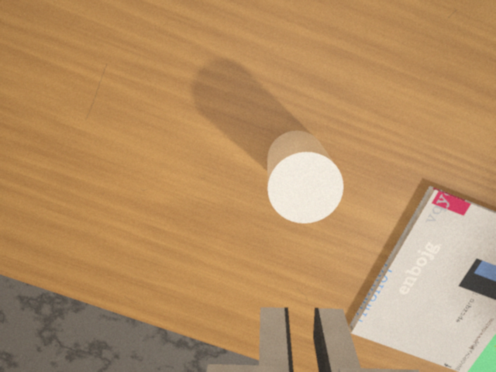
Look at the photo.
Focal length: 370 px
How big is the sideways gap from the hand to the cylinder near [302, 178], and which way? Answer in a sentence.

To line the gripper up with the cylinder near [302, 178], it needs to move 1.0 cm to the right.

Left of the end effector or right of it, where's the point at [46, 60]? Answer in a sentence.

In the photo, the point at [46, 60] is found to the left of the gripper.

What's the distance to the cylinder near [302, 178] from the camera position? Answer in a sentence.

From the lens, the cylinder near [302, 178] is about 20.4 cm away.

Sideways, where's the point at [314, 304] compared to the fingertips? Answer in a sentence.

The sideways correction needed to align the end effector with the point at [314, 304] is 3.2 cm to the right.

What is the current distance between the fingertips and the point at [285, 32]? Answer in a sentence.

The separation between the fingertips and the point at [285, 32] measures 19.7 cm.

